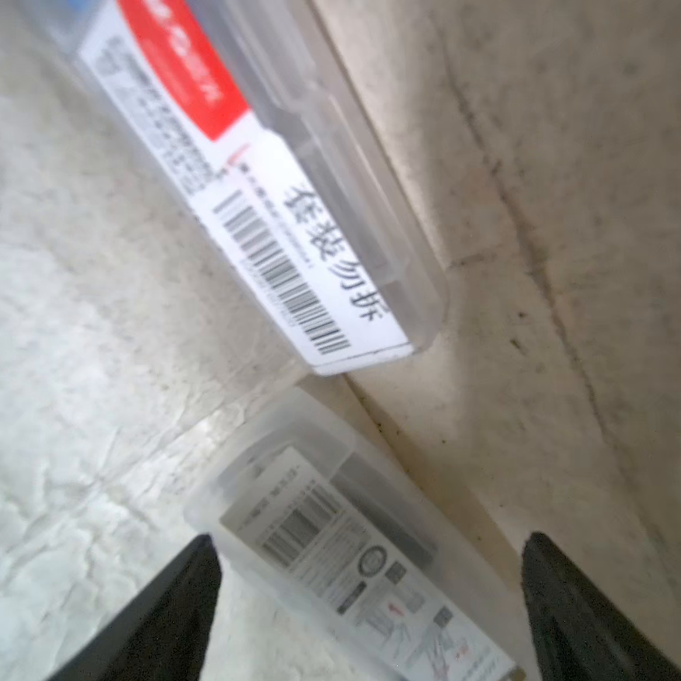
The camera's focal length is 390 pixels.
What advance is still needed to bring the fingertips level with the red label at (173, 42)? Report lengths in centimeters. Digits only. 1.1
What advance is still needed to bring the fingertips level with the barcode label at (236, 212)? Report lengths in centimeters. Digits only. 1.7
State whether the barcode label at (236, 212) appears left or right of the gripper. left
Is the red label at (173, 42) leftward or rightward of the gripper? left
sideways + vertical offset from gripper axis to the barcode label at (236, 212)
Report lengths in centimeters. left 2.8, up 7.5
